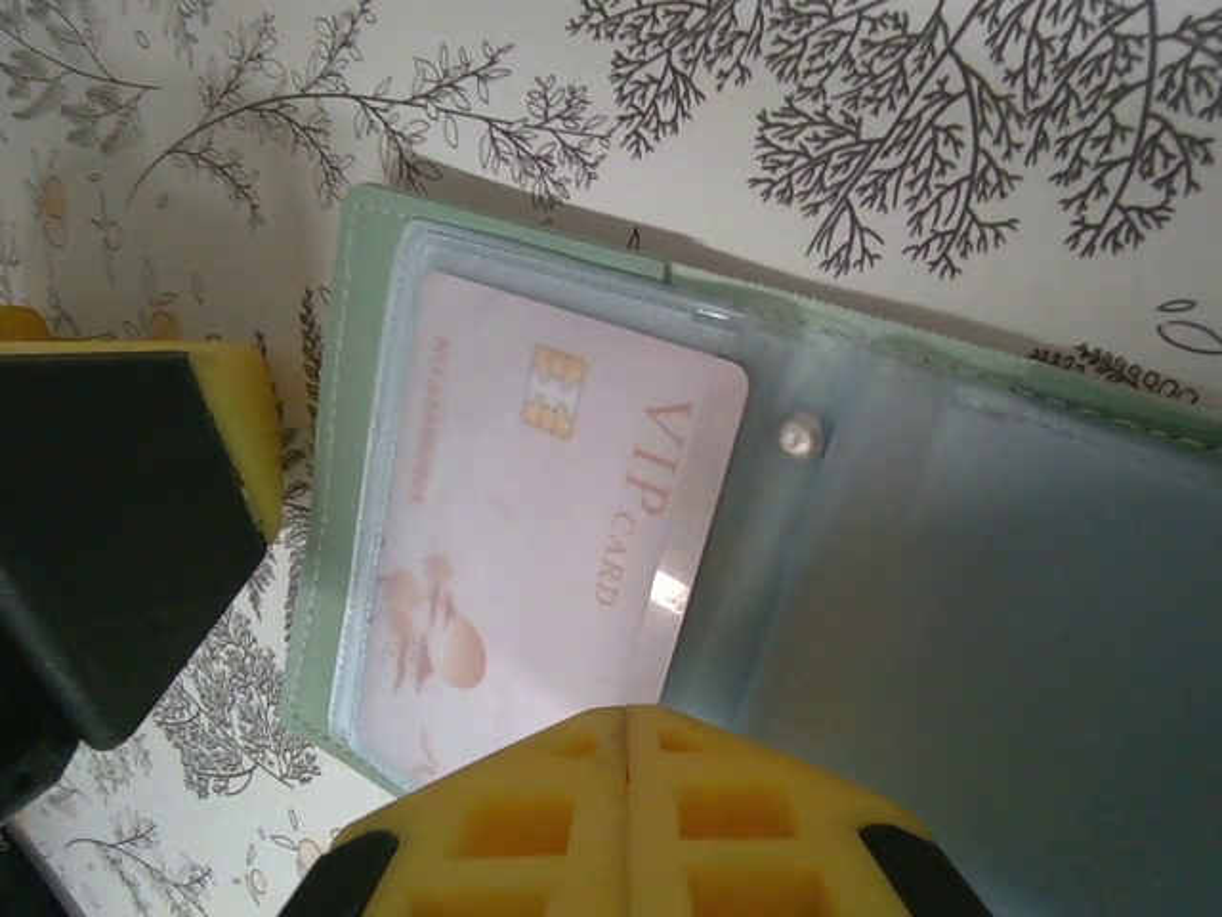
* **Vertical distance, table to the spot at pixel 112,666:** 4cm
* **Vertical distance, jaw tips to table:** 2cm
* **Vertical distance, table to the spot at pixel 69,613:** 5cm
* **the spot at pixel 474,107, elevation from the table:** 0cm
